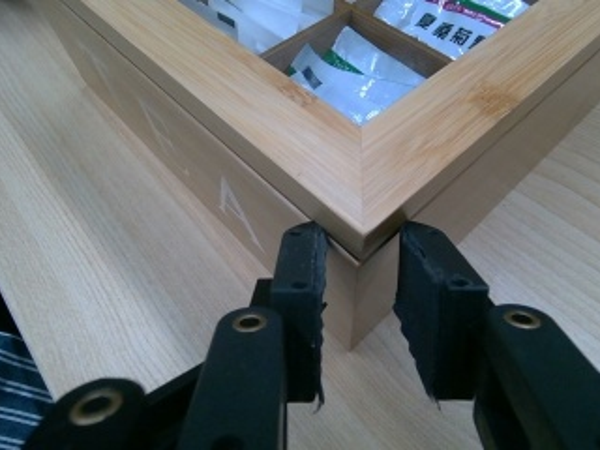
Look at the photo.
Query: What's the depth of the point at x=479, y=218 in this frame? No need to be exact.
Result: ~18 cm
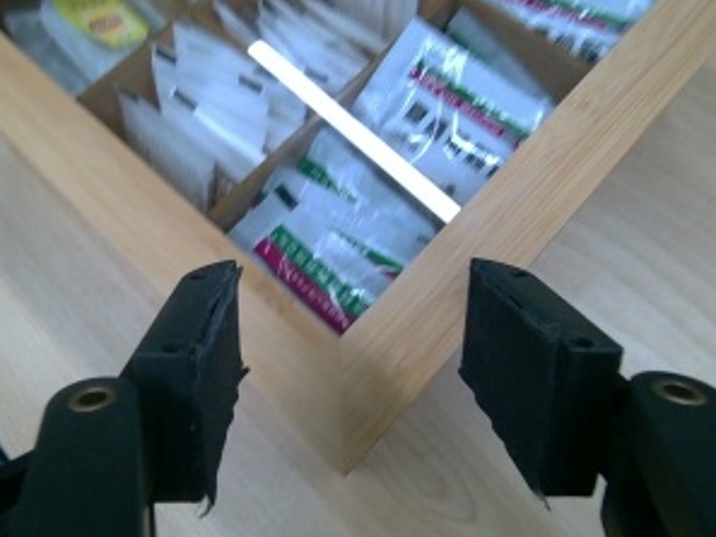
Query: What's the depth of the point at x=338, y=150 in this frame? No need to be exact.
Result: ~17 cm
